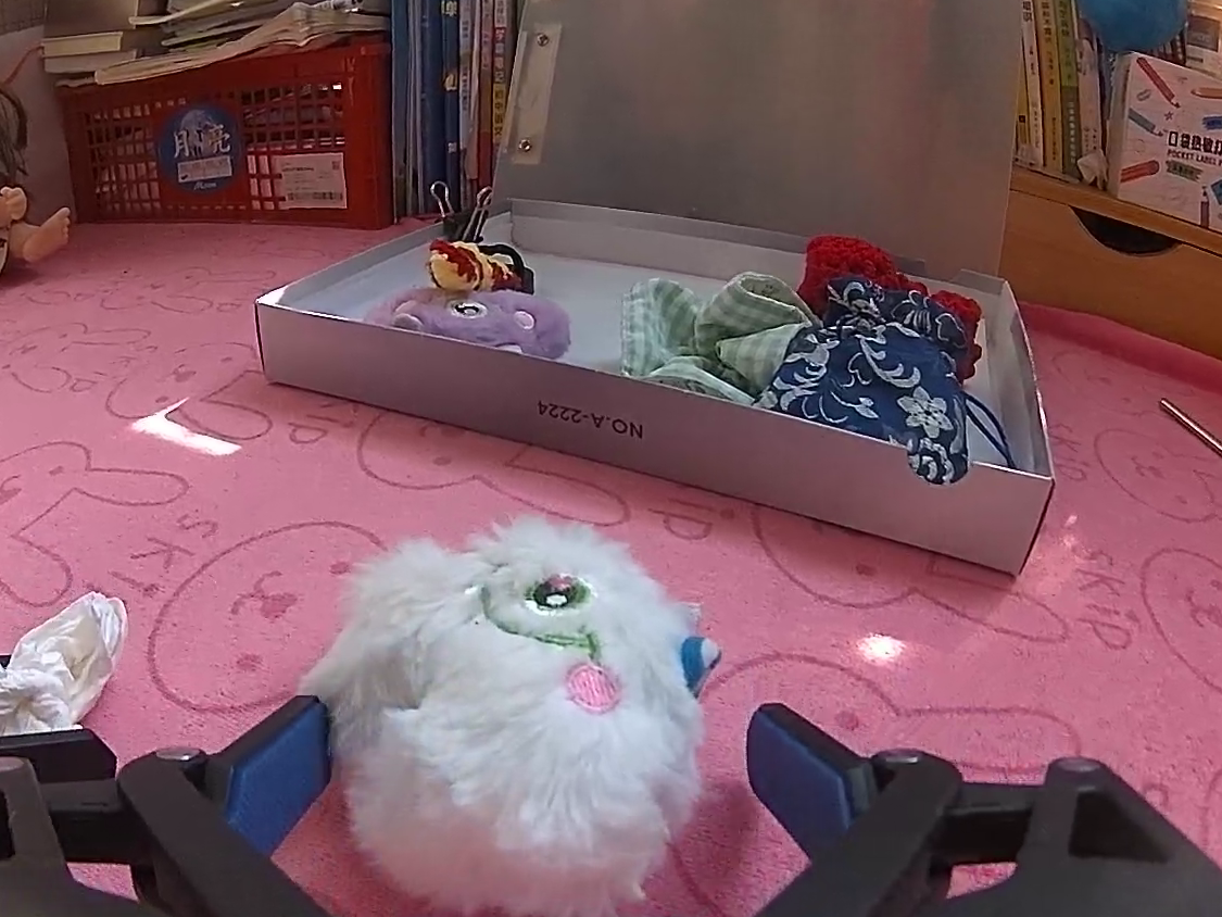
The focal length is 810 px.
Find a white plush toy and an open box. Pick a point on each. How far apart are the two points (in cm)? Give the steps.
White plush toy: at (517, 715), depth ≈ 11.5 cm
Open box: at (644, 432), depth ≈ 25.4 cm
Difference across the image ≈ 6.5 cm
Depth difference = 25.4 - 11.5 = 13.9 cm
Total distance = √(difference across the image² + depth difference²) = √(6.5² + 13.9²) = 15.3 cm
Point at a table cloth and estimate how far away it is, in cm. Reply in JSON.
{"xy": [1099, 694], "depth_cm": 17.9}
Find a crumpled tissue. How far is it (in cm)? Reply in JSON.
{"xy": [50, 662], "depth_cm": 15.3}
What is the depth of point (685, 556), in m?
0.23
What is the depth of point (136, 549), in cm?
23.0
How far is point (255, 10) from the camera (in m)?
0.47
